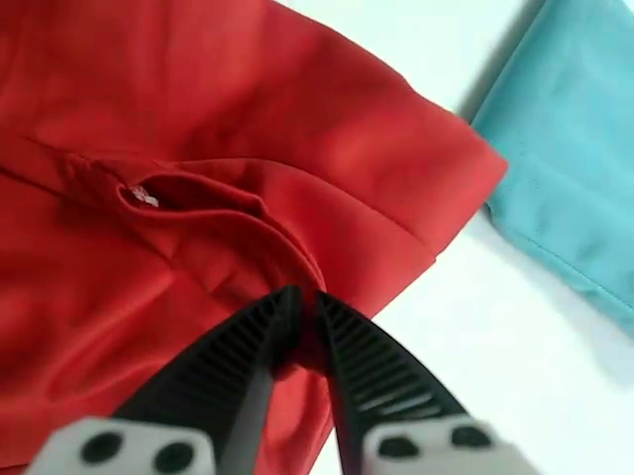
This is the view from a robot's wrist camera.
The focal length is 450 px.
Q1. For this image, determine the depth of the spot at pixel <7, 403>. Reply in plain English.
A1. The camera sees the spot at pixel <7, 403> at a depth of 14.7 cm.

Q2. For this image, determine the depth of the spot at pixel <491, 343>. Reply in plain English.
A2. The camera sees the spot at pixel <491, 343> at a depth of 20.6 cm.

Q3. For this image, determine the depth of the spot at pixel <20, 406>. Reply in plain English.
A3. The camera sees the spot at pixel <20, 406> at a depth of 14.8 cm.

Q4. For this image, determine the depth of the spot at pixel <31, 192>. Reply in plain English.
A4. The camera sees the spot at pixel <31, 192> at a depth of 16.1 cm.

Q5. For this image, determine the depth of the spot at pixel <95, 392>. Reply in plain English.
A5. The camera sees the spot at pixel <95, 392> at a depth of 15.4 cm.

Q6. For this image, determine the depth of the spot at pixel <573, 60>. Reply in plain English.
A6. The camera sees the spot at pixel <573, 60> at a depth of 19.5 cm.

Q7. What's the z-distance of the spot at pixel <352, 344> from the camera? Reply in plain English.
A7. The picture puts the spot at pixel <352, 344> at a depth of 10.7 cm.

